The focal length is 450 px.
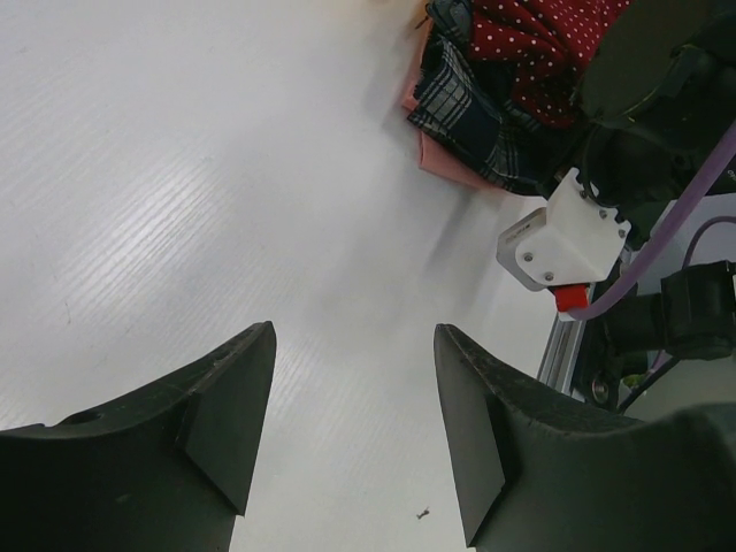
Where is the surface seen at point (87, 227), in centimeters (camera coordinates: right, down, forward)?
(-15.3, -3.0, 24.1)

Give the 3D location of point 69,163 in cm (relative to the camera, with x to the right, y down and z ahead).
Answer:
(-16.4, -6.5, 24.2)

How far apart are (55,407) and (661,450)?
0.258 meters

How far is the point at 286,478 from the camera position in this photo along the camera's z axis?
27.8cm

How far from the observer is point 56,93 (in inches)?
9.65

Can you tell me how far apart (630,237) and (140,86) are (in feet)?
1.070

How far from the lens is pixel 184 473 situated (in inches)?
3.05

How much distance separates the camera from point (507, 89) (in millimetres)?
390

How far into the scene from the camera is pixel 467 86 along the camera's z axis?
1.208ft

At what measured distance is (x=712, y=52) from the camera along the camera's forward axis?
6.65 inches

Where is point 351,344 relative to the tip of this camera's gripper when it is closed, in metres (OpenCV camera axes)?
(-0.008, 0.028, 0.175)

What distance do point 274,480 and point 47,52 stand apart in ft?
0.908

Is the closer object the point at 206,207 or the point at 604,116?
the point at 604,116

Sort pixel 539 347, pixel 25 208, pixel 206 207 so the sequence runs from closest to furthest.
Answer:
pixel 25 208 < pixel 206 207 < pixel 539 347

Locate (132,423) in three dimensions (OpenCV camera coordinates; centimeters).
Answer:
(-3.7, 2.2, 6.9)

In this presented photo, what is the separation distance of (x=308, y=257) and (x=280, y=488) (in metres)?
0.151

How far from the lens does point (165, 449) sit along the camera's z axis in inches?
2.76

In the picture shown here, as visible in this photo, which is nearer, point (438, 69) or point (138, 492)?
point (138, 492)

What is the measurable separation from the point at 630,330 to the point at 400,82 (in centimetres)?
35.3

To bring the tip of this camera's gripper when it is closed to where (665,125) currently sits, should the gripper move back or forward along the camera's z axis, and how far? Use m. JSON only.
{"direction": "forward", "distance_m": 0.039}

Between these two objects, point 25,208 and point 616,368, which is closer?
point 25,208

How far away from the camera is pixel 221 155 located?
0.294 meters

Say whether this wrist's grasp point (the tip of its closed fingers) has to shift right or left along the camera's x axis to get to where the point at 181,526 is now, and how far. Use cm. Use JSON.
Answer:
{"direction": "left", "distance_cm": 2.7}

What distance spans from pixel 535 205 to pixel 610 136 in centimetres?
22.8

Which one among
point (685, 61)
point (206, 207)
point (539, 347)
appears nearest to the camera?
point (685, 61)

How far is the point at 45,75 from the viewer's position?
0.800ft

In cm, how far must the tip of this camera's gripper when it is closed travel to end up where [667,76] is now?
15.5
